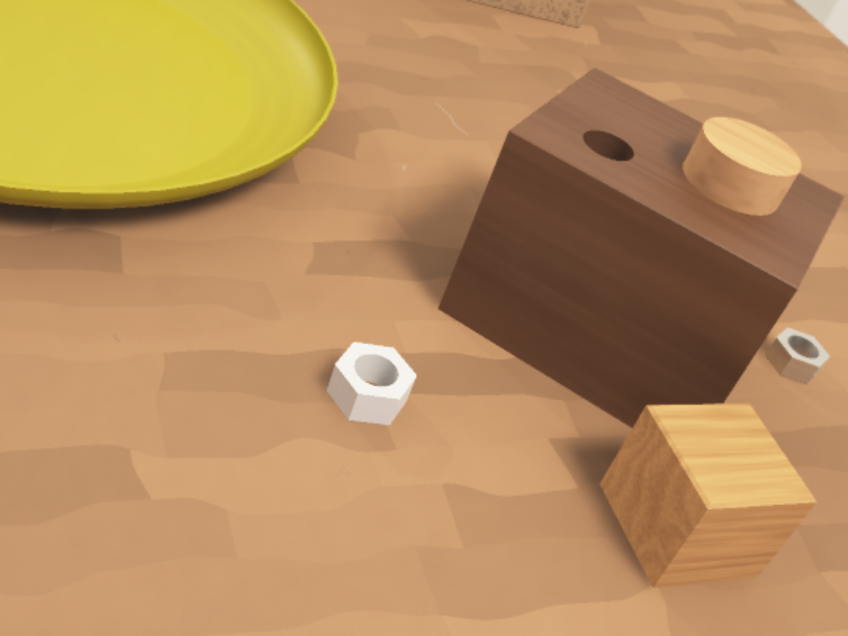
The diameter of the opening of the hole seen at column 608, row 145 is 1.5 cm.
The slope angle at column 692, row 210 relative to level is 0 degrees.
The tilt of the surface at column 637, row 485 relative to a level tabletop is 90 degrees.
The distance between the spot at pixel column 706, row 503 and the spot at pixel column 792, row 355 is 11.7 cm.
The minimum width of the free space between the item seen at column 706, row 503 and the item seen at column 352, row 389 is 5.6 cm.
